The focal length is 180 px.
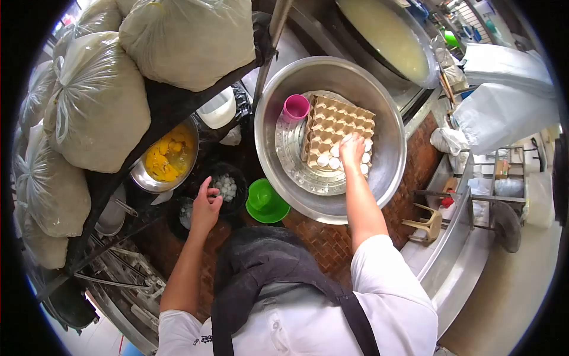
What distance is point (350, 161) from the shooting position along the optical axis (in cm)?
53.2

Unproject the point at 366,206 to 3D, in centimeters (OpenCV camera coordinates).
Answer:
(20.0, 6.7, 43.7)

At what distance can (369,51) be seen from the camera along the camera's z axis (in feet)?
2.31

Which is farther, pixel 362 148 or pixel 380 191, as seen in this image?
pixel 380 191

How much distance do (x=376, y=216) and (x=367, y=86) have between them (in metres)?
0.62

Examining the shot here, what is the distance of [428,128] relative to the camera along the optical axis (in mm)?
2242

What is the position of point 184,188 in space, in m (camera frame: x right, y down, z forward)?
(-0.632, 0.050, 0.986)

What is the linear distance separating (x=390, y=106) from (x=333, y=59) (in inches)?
13.35

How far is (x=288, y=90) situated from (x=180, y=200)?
0.86 m

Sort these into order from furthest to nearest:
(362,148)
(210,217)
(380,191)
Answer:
(380,191) > (362,148) > (210,217)

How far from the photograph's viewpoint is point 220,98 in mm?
586

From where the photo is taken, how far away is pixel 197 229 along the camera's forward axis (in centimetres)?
38.6

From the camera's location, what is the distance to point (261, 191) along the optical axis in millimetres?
1388

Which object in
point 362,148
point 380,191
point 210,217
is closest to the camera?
point 210,217

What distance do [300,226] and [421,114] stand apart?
48.10 inches

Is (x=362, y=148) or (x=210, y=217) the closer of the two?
(x=210, y=217)

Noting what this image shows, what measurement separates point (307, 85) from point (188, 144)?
0.57 m

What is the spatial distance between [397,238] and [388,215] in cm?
35.7

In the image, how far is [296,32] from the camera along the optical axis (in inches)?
28.94

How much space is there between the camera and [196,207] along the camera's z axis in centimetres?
41.7

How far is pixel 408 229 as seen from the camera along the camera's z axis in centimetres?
186.1

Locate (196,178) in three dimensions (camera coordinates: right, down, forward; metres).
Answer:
(-0.561, -0.012, 1.012)
